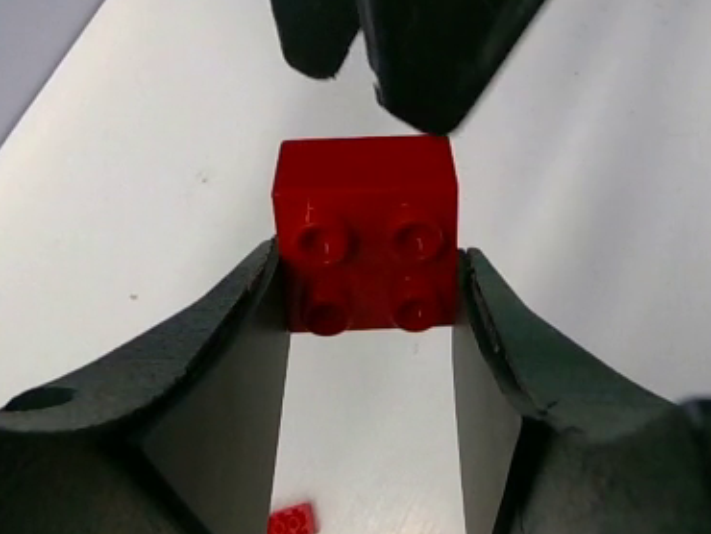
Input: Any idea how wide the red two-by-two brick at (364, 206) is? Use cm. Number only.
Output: 3.1
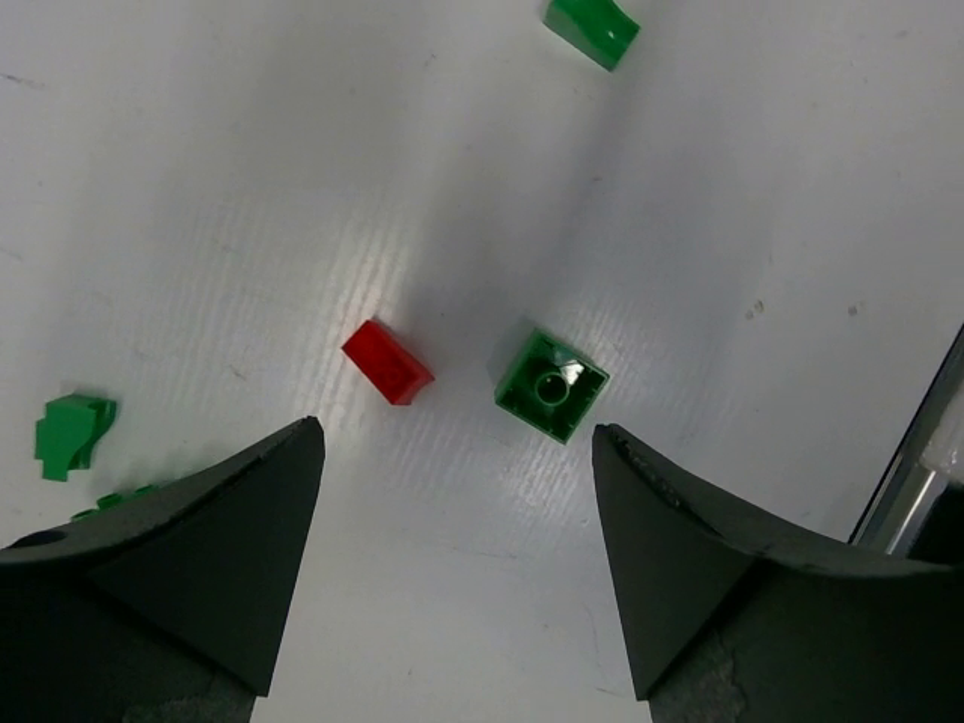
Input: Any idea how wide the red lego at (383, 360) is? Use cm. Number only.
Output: 1.7
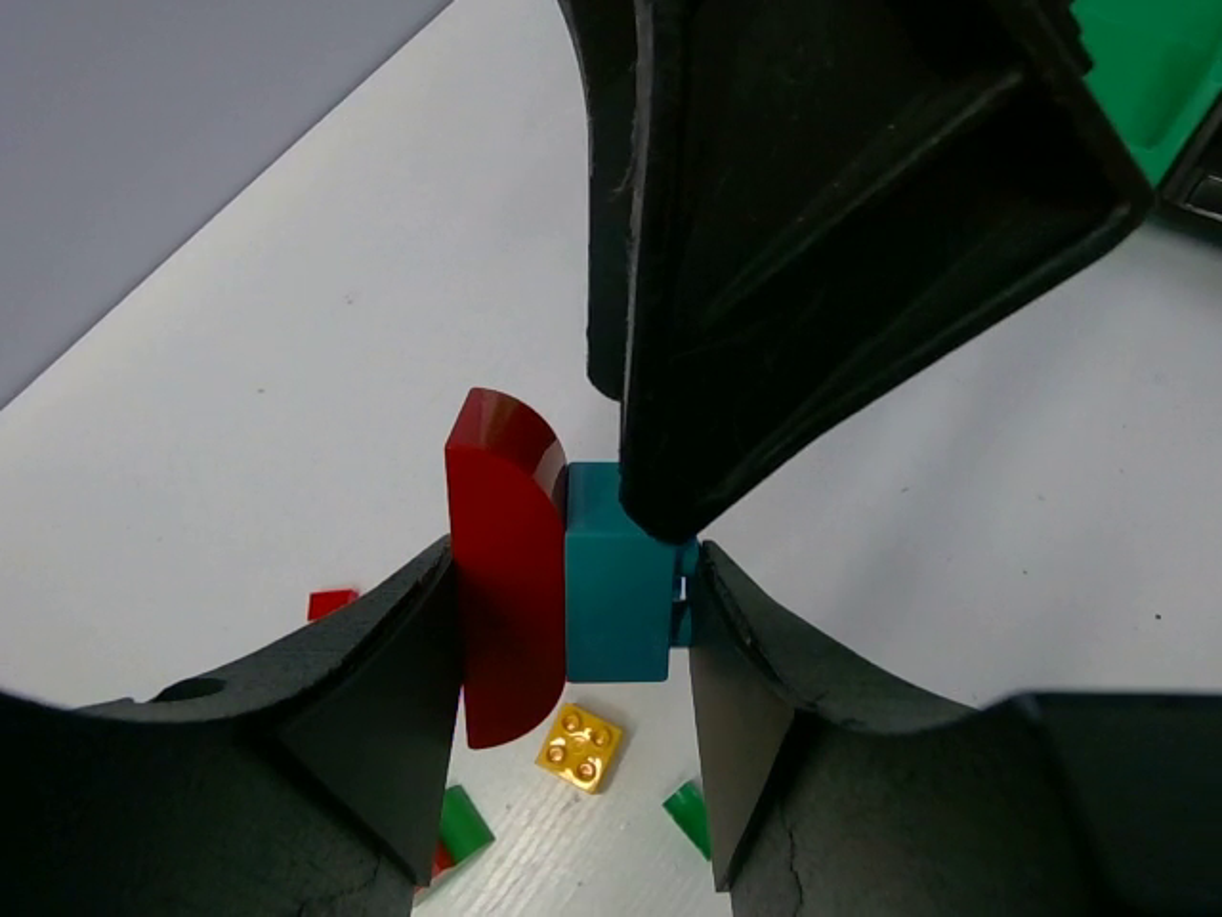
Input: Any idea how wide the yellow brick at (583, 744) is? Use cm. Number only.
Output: 3.1
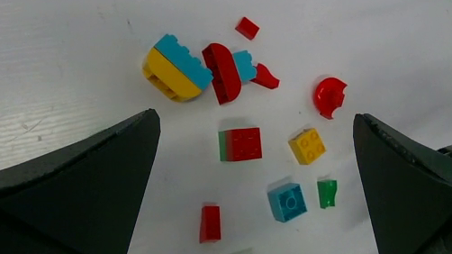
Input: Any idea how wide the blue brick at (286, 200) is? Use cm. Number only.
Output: 3.7
